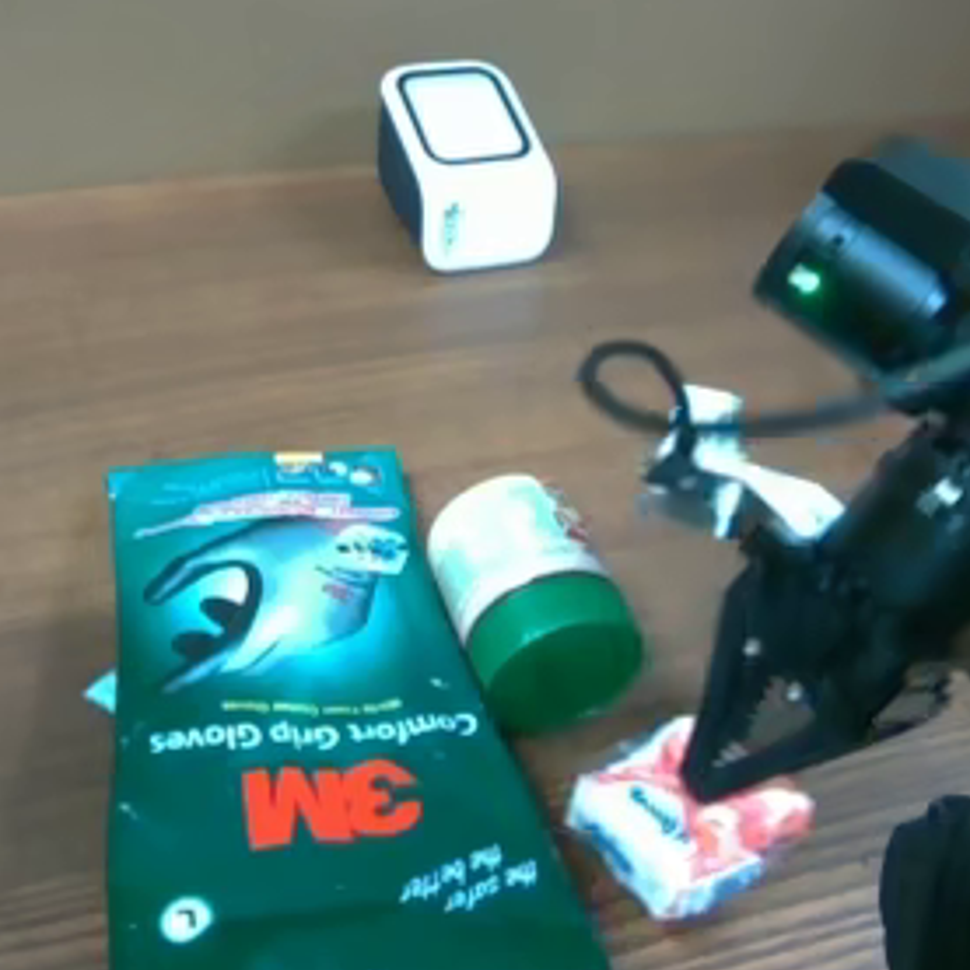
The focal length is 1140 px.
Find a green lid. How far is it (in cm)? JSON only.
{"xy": [558, 639], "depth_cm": 41.8}
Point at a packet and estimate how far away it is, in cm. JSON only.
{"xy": [341, 887], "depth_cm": 33.9}
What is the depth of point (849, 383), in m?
0.65
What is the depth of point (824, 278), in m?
0.36
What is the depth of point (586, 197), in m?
0.79
